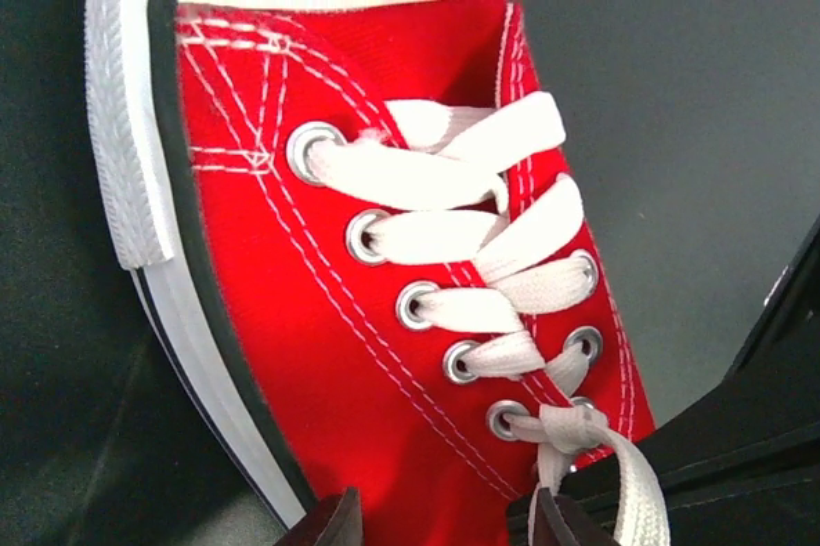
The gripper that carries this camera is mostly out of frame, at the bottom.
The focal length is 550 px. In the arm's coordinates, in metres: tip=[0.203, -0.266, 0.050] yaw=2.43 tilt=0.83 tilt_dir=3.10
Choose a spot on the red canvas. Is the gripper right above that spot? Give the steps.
Red canvas: at (415, 455)
Where the gripper would land: (401, 505)
Error right in the image ≈ 0.004 m
Error up in the image ≈ 0.010 m
Image right, in the arm's axes = (cos(yaw), sin(yaw)) = (cos(2.43), sin(2.43)) = (-0.757, 0.653)
Image up, in the arm's axes = (-sin(yaw), cos(yaw)) = (-0.653, -0.757)
Move = error right · image right + error up · image up = 0.004 · (-0.757, 0.653) + 0.010 · (-0.653, -0.757) = (-0.010, -0.005) m
Target = tip + move = (0.203, -0.266) + (-0.010, -0.005) = (0.193, -0.271) m
Length of the move = √((-0.010)² + (-0.005)²) = 0.011 m
Lined up (within 0.02 m)? 0.011 < 0.02, so yes
